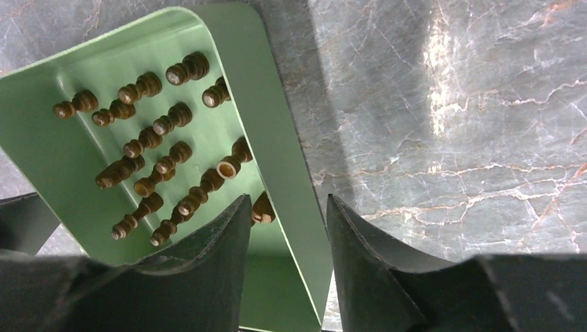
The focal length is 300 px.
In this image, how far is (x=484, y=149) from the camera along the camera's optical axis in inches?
6.46

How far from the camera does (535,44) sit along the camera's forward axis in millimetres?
134

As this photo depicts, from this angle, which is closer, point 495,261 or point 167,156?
point 495,261

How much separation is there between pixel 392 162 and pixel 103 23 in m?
0.205

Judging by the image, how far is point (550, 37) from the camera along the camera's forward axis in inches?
5.17

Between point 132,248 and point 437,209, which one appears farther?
point 132,248

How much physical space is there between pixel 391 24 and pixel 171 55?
132mm

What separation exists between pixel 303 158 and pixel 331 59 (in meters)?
0.066

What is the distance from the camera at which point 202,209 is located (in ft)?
0.834

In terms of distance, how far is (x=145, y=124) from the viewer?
22.2cm

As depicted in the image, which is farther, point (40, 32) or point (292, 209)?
point (40, 32)

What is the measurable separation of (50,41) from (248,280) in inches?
9.06

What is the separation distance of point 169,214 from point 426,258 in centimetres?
24.4

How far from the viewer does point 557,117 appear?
0.479ft

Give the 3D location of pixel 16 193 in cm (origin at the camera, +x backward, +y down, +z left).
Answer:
(-33.7, 3.0, 31.4)

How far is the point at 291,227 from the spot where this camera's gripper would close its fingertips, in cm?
2.6

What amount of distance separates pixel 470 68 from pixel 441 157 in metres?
0.051

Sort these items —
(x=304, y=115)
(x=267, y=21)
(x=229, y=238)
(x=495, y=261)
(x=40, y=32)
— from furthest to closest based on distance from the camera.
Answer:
(x=40, y=32) > (x=304, y=115) > (x=267, y=21) > (x=229, y=238) > (x=495, y=261)

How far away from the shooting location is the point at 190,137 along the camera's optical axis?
0.218 metres

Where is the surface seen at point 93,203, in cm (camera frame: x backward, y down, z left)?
(-24.1, 3.0, 16.2)

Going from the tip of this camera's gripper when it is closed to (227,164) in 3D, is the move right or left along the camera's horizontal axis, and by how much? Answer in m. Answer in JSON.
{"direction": "left", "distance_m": 0.038}

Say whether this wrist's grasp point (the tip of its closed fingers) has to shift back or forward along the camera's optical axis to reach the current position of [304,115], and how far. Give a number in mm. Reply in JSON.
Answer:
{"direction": "forward", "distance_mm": 36}

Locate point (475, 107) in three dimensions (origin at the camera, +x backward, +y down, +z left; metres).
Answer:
(-0.154, -0.031, -0.096)

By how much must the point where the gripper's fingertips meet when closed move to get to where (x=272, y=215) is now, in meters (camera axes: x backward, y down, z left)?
(-0.044, 0.014, 0.011)

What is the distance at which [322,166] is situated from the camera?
20.0 centimetres

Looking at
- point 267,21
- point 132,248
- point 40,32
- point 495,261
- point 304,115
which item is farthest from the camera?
point 132,248

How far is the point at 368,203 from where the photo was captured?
20.5 cm
